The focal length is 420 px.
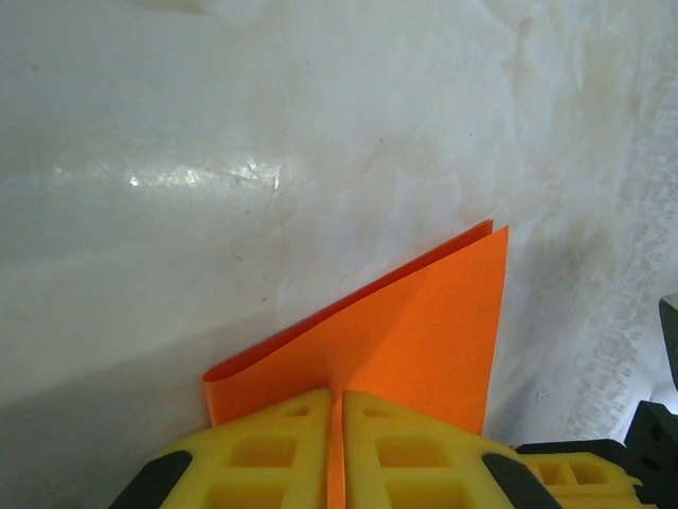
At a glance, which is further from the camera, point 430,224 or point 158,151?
point 430,224

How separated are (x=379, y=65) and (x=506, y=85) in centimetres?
5.4

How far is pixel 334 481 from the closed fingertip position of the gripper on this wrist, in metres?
0.022

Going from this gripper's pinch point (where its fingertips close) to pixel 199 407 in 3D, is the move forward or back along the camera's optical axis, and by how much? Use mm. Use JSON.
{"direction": "back", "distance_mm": 21}

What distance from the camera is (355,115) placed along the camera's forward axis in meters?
0.082

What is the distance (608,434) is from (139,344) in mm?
452

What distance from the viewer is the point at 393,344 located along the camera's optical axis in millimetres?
108

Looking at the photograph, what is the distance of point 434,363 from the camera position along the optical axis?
125 millimetres

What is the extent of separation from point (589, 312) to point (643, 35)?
0.141 m

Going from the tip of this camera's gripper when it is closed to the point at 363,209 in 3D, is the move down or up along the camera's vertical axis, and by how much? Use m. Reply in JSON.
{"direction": "up", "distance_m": 0.045}

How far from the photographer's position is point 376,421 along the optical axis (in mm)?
75

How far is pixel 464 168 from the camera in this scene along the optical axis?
4.43 inches

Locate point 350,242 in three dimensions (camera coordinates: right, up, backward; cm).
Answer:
(0.4, 0.3, -8.9)

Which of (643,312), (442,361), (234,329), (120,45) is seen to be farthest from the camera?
(643,312)

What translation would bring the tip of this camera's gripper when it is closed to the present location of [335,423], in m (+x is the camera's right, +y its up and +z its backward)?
(0.000, -0.003, -0.001)

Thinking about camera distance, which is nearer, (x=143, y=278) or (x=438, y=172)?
(x=143, y=278)

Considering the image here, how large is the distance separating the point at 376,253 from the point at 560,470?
4.86 inches

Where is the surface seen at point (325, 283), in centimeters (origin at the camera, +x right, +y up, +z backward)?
(-0.1, -0.5, -8.7)

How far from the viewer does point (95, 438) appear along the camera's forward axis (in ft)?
0.201

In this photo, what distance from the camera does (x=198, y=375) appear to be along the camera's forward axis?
0.071m

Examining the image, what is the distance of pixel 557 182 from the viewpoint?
0.160 meters

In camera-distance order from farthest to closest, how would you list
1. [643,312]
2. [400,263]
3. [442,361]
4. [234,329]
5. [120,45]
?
[643,312], [442,361], [400,263], [234,329], [120,45]

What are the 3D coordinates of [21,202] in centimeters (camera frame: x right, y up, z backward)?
(-3.7, 0.7, -4.9)

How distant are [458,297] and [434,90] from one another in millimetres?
60

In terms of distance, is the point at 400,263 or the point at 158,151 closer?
the point at 158,151

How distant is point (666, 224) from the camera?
13.44 inches
